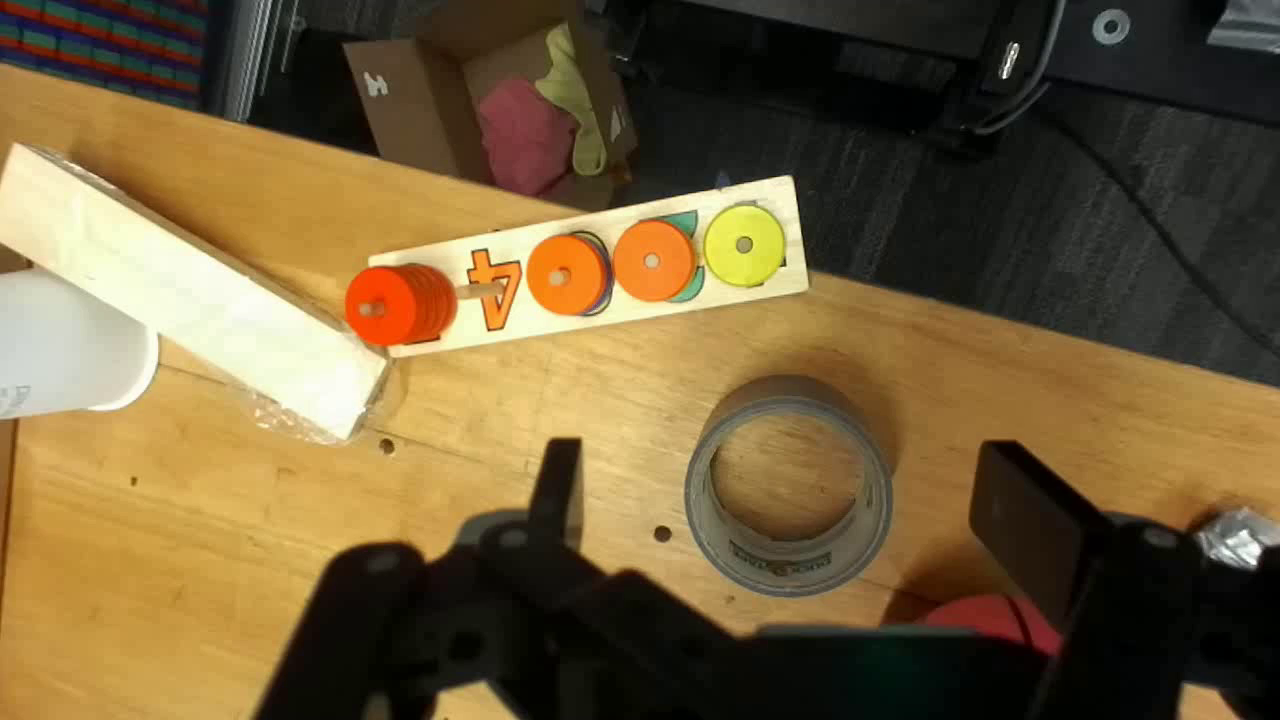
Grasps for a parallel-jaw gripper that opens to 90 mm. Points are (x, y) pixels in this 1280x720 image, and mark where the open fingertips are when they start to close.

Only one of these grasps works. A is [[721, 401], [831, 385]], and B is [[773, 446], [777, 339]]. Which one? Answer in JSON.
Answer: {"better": "B", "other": "too_narrow"}

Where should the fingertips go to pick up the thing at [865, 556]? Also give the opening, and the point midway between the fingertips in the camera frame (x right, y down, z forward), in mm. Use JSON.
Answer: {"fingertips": [[647, 433], [780, 440]], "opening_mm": 64, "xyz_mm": [33, 35, 351]}

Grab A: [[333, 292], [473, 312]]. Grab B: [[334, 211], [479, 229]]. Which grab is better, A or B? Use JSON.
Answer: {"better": "A", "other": "misses"}

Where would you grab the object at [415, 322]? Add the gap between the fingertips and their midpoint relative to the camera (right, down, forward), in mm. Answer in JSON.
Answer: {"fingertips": [[379, 241], [432, 359]], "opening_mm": 61, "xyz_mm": [-114, -30, 354]}

